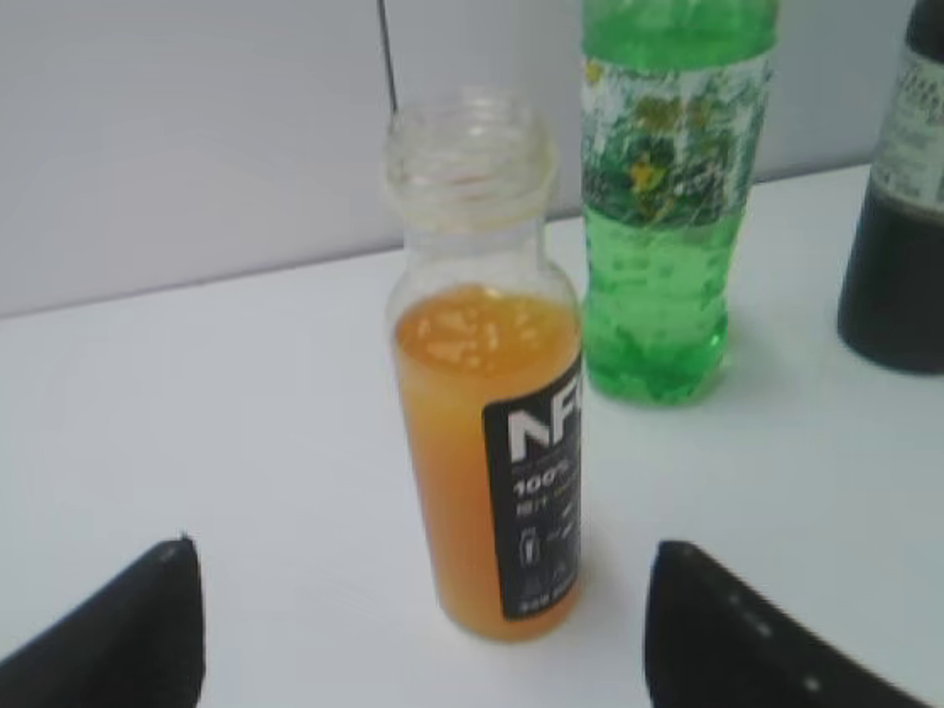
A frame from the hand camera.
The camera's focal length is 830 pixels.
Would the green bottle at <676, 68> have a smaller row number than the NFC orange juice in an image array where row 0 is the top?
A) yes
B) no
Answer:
A
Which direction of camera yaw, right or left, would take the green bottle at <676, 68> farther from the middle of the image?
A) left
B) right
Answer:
A
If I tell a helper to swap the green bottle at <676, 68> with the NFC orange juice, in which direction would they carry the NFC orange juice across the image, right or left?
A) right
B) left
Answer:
A
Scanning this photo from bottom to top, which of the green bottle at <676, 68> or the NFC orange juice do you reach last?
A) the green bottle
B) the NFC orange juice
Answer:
A
